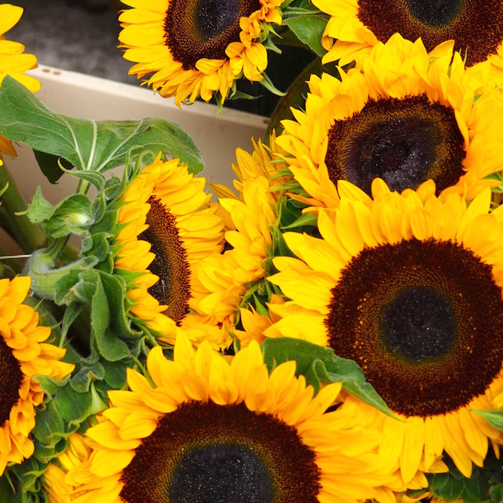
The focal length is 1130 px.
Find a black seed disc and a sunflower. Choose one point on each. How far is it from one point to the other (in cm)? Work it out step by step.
Black seed disc: at (421, 323), depth ≈ 51.0 cm
Sunflower: at (396, 127), depth ≈ 53.4 cm
Gap in the image plane ≈ 9.1 cm
Depth gap = 53.4 - 51.0 = 2.4 cm
Total distance = sqrt(gap in the image plane^2 + depth gap^2) = sqrt(9.1^2 + 2.4^2) = 9.4 cm
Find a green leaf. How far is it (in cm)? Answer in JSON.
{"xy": [85, 133], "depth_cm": 59.6}
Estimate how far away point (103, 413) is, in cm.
50.0
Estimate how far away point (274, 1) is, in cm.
56.3
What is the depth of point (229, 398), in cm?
49.8
